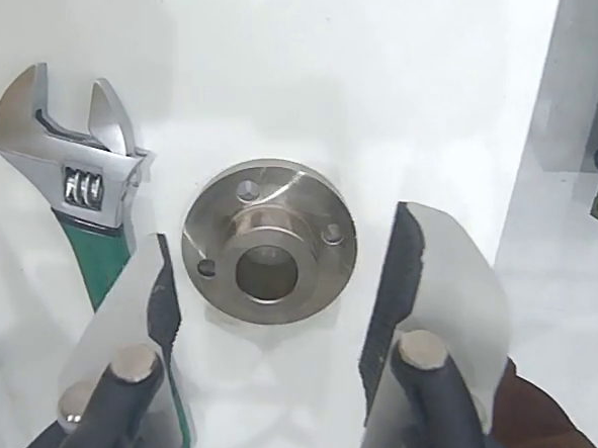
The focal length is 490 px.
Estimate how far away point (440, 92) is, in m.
0.139
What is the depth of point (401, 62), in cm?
13.6
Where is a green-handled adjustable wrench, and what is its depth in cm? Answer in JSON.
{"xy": [86, 176], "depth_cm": 14.5}
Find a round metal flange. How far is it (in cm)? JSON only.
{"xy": [271, 247], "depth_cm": 14.3}
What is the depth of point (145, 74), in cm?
14.0
